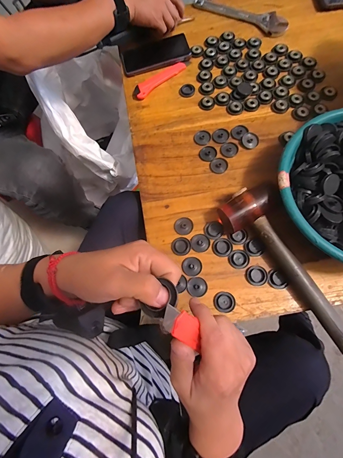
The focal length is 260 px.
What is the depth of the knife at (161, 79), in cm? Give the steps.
Edge pixels: (133, 97), (181, 62)
Actual size across the view ≈ 13.3 cm
Apparent size = √((181 - 133)² + (97 - 62)²) = 59 px
Distance = focal length · actual size / apparent size = 260 · 13.3 / 59 = 58.6 cm
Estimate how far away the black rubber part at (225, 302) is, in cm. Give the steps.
Edge pixels: (213, 302), (235, 302)
Actual size across the view ≈ 3.7 cm
Apparent size = 235 - 213 = 22 px
Distance = focal length · actual size / apparent size = 260 · 3.7 / 22 = 43.7 cm
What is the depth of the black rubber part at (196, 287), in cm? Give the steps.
Edge pixels: (186, 288), (207, 288)
Actual size across the view ≈ 3.5 cm
Apparent size = 207 - 186 = 21 px
Distance = focal length · actual size / apparent size = 260 · 3.5 / 21 = 43.3 cm
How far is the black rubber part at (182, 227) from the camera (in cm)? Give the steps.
Edge pixels: (173, 226), (193, 226)
Actual size across the view ≈ 3.6 cm
Apparent size = 193 - 173 = 20 px
Distance = focal length · actual size / apparent size = 260 · 3.6 / 20 = 46.8 cm
